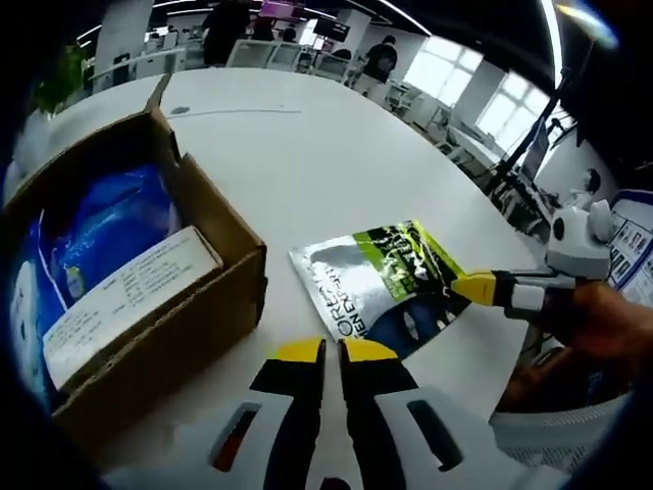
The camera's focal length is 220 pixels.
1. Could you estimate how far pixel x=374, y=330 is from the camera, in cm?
14.9
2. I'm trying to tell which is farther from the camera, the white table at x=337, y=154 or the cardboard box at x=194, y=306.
white table
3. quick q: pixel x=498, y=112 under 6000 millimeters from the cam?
yes
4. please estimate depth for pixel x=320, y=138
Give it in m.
0.321
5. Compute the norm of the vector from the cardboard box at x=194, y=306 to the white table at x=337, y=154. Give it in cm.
29.6
